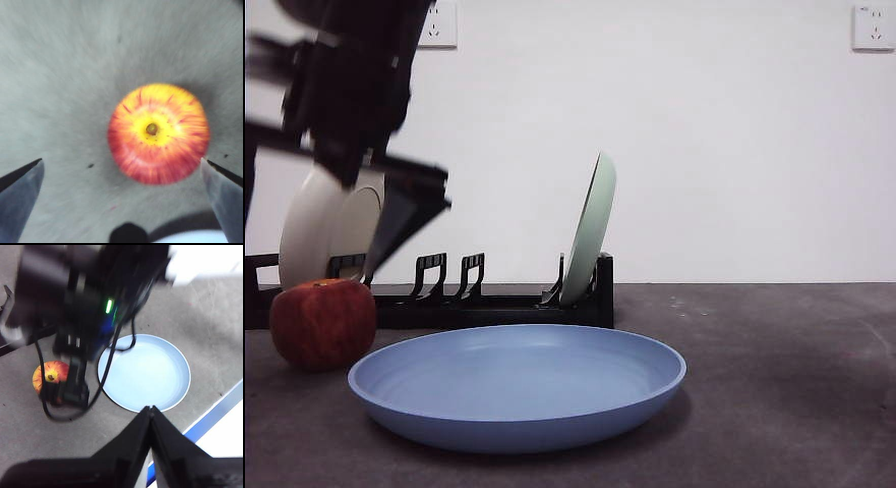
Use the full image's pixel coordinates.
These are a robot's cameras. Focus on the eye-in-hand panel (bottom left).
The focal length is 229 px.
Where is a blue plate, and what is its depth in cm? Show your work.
Location: (143, 371)
Endpoints: (111, 364), (189, 387)
Apparent size = √((189 − 111)² + (387 − 364)²) = 81 px
Actual size ≈ 17.6 cm
Distance = focal length × actual size / apparent size = 229 × 17.6 / 81 = 49.8 cm
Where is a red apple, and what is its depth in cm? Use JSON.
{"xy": [49, 375], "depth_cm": 40.6}
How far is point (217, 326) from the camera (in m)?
0.628
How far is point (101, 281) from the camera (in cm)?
24.9
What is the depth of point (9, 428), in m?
0.402
